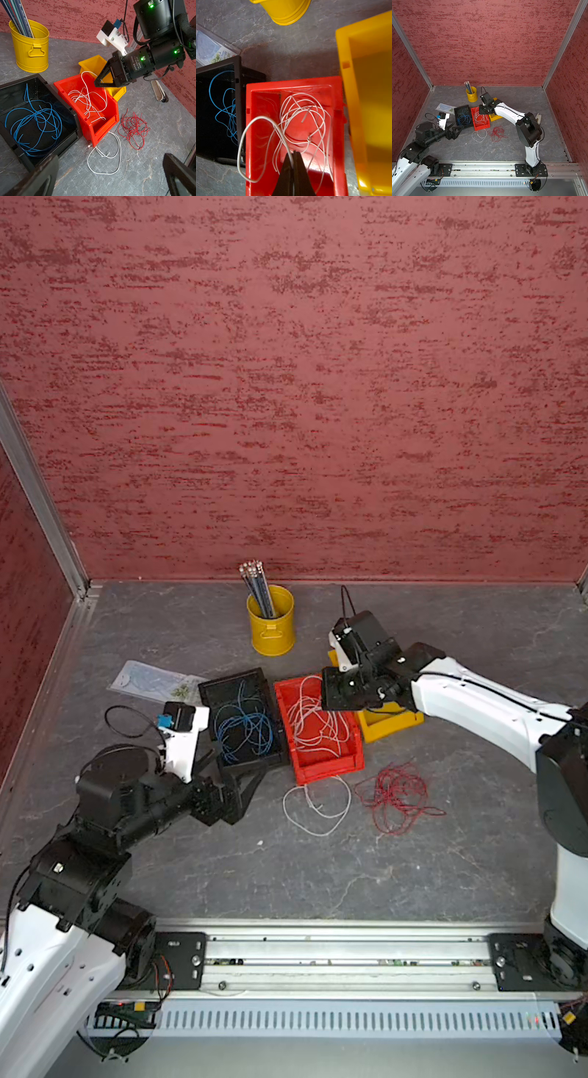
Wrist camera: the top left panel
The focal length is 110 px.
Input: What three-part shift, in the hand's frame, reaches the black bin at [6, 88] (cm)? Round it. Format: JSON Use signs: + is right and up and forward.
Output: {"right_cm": -22, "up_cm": 0, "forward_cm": 15}
